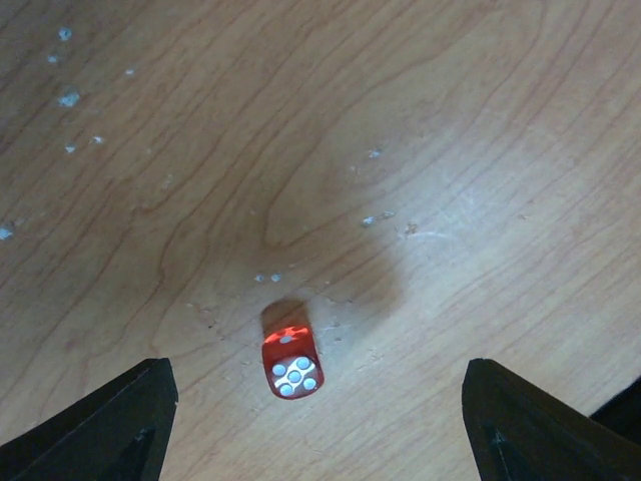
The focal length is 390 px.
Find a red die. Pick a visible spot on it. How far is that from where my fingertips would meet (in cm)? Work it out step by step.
Where the fingertips would meet: at (319, 383), depth ≈ 9.5 cm
Red die: at (290, 358), depth ≈ 11.0 cm
Forward = object depth - fingertip depth = 11.0 - 9.5 = 1.5 cm
Right of the fingertips ≈ -0.8 cm
Down from the fingertips ≈ -0.2 cm
Straight-line distance = √(forward² + right² + down²) = √(1.5² + (-0.8)² + (-0.2)²) = 1.7 cm
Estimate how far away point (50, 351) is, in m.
0.118
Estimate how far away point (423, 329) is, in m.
0.129
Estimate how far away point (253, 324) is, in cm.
12.3
